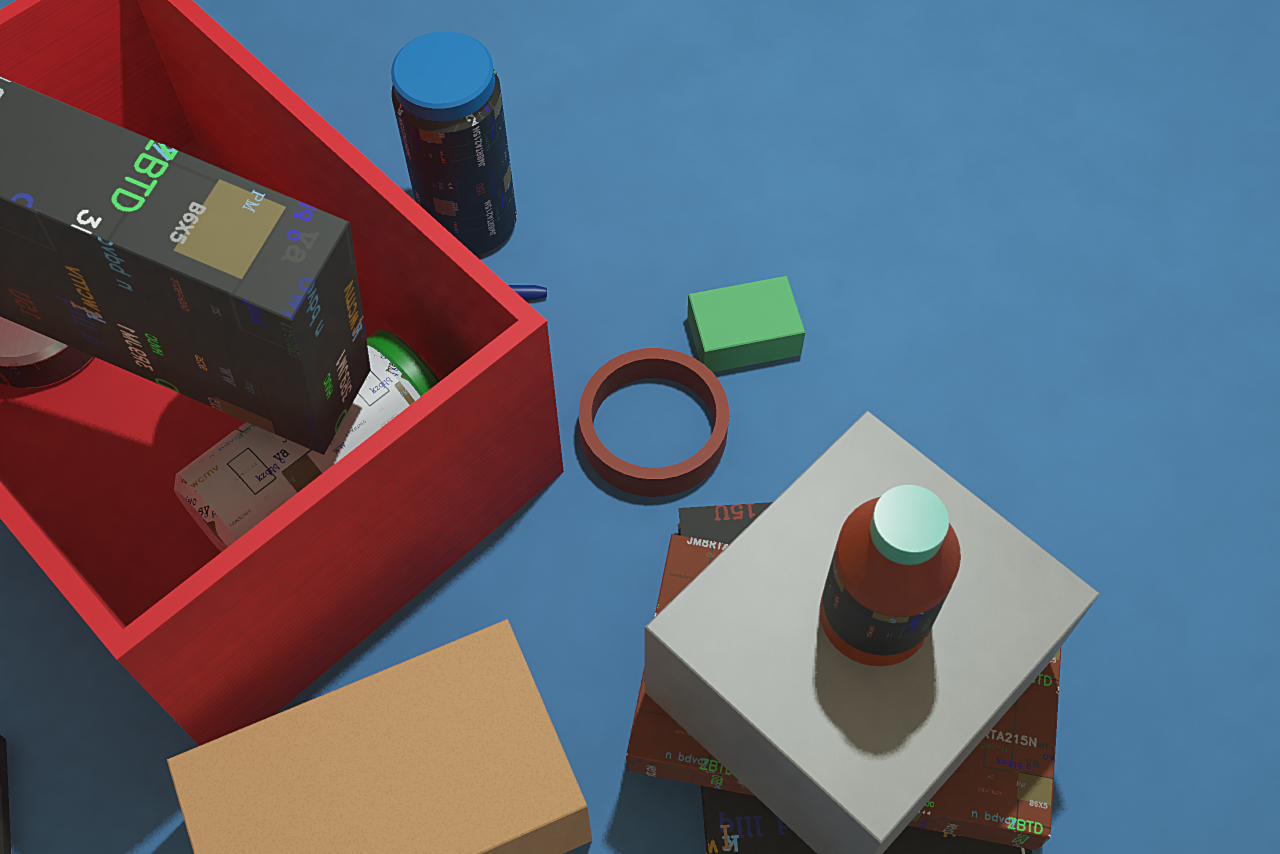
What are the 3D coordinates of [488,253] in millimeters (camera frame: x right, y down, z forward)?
(-101, -116, 958)

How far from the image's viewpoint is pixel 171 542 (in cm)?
85.4

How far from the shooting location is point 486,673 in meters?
0.739

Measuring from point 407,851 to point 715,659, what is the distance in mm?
180

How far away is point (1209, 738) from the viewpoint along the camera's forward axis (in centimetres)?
79.8

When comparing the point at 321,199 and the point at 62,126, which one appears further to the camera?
the point at 321,199

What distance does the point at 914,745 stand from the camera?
0.644 metres

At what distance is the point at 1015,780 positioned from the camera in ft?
2.408

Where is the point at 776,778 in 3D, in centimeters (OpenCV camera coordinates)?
(6.4, 16.6, 67.9)

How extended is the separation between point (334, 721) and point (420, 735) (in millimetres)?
45

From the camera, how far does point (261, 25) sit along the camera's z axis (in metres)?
1.057

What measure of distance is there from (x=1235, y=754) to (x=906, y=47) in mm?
538

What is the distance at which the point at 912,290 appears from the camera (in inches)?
37.10

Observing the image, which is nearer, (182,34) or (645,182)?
(182,34)

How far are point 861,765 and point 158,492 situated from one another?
0.467 meters

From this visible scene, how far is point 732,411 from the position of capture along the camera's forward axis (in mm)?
899

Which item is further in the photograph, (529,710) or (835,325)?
(835,325)
